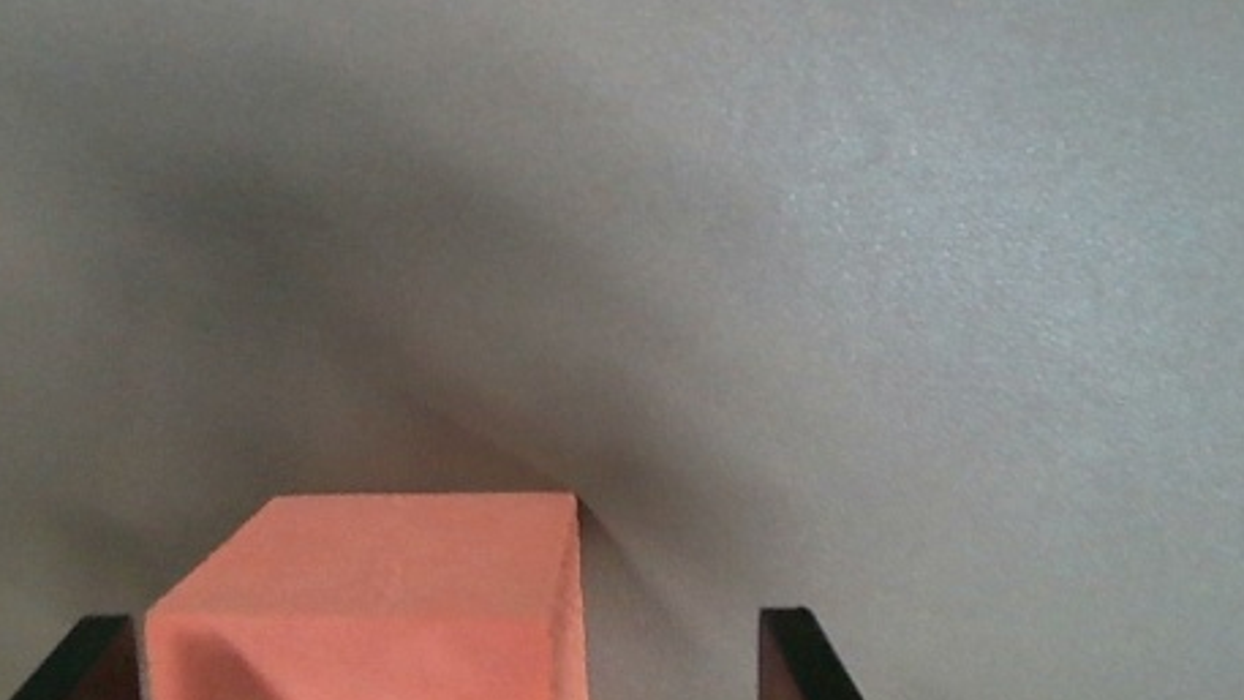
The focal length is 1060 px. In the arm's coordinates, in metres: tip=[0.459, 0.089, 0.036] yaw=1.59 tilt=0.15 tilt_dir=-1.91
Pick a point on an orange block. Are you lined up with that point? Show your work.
Orange block: pixel (377, 687)
Where the gripper would land: (451, 624)
Gap right in the image ≈ -0.007 m
Gap up in the image ≈ -0.001 m
Image right, in the arm's axes = (cos(yaw), sin(yaw)) = (cos(1.59), sin(1.59)) = (-0.019, 1.000)
Image up, in the arm's axes = (-sin(yaw), cos(yaw)) = (-1.000, -0.019)
Move = gap right × image right + gap up × image up = -0.007 × (-0.019, 1.000) + (-0.001) × (-1.000, -0.019) = (0.001, -0.007) m
Target = tip + move = (0.459, 0.089) + (0.001, -0.007) = (0.460, 0.082) m
Distance to move = √(0.001² + (-0.007)²) = 0.007 m
Lined up (within 0.02 m)? 0.007 < 0.02, so yes
